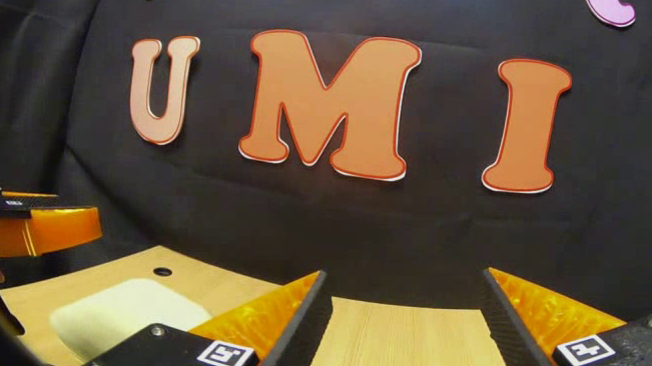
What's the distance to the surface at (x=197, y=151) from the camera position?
71.2 cm.
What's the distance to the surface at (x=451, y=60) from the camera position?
51.1 cm.
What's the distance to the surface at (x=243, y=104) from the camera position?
64.6 cm.
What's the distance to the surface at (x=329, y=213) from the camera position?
66.6 cm.
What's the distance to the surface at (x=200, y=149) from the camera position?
70.8 cm.
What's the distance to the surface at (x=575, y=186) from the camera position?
51.0 cm.
